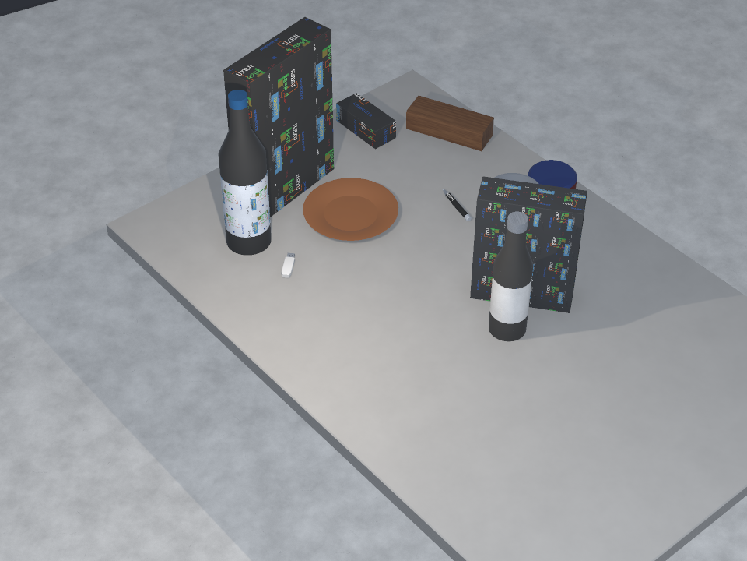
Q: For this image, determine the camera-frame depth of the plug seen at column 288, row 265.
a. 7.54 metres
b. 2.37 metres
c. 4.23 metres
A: b
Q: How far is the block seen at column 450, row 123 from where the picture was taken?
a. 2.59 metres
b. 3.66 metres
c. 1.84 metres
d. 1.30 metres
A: a
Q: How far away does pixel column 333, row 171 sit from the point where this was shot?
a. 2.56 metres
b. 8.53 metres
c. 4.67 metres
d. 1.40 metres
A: a
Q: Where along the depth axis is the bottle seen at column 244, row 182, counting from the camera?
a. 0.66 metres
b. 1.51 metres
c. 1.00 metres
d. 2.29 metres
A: d
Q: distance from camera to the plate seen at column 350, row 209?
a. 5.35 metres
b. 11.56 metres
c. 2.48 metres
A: c
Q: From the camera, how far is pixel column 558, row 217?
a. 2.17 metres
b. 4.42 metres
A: a
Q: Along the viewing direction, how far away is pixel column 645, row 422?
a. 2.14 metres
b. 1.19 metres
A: a
